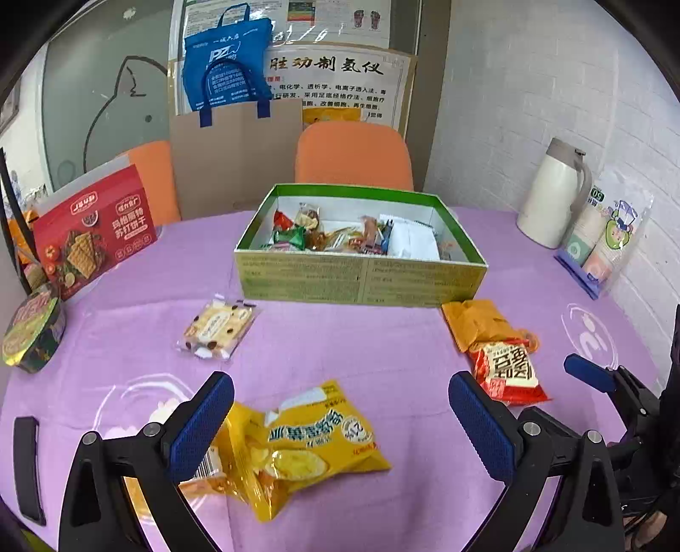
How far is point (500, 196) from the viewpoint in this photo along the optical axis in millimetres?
694

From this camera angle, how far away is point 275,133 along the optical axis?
2.202ft

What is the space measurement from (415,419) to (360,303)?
14.6 cm

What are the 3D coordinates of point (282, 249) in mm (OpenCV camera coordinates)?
(-66, -54, 283)

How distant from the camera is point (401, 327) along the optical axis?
0.28 metres

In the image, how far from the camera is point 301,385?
0.23m

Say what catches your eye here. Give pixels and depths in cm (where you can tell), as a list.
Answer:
- yellow snack bag [298, 442]: 14.6 cm
- red cracker box [92, 232]
- purple desk [323, 340]: 26.4 cm
- clear biscuit pack [217, 325]
- green box [361, 276]: 27.4 cm

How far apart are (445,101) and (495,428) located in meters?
1.21

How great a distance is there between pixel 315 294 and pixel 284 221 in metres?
0.14

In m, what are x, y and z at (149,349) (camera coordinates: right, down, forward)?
(-0.214, 0.057, 0.231)

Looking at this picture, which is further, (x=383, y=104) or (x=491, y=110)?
(x=383, y=104)

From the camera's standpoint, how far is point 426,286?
0.928ft

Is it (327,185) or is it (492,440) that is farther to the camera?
(327,185)

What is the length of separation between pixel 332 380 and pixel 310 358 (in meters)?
0.04

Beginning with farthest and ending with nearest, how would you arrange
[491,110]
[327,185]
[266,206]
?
[491,110] → [327,185] → [266,206]

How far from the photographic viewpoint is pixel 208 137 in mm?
603

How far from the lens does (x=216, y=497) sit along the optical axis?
0.14 m

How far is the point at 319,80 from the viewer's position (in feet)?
2.43
